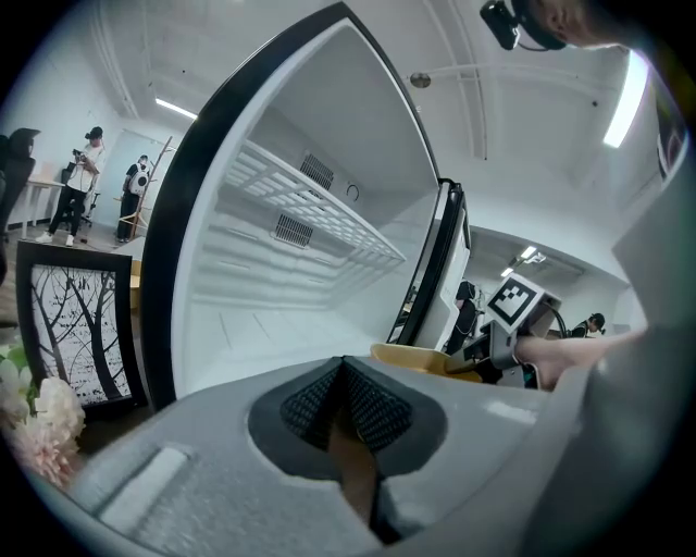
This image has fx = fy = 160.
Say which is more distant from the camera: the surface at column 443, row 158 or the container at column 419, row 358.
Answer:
The surface at column 443, row 158
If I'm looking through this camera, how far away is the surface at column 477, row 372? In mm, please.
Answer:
About 185 mm
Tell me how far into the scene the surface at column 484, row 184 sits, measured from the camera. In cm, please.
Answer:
About 189.5 cm
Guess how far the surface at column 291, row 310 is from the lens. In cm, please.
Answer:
About 37.9 cm
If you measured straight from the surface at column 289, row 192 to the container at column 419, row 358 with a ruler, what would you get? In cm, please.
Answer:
About 32.5 cm
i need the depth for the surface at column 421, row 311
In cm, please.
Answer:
About 34.9 cm
